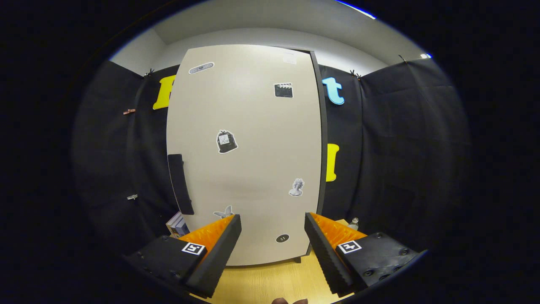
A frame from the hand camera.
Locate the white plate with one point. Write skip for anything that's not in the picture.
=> skip
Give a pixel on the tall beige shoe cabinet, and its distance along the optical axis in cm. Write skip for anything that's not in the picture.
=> [247, 147], 28 cm
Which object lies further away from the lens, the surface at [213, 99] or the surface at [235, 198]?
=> surface at [235, 198]
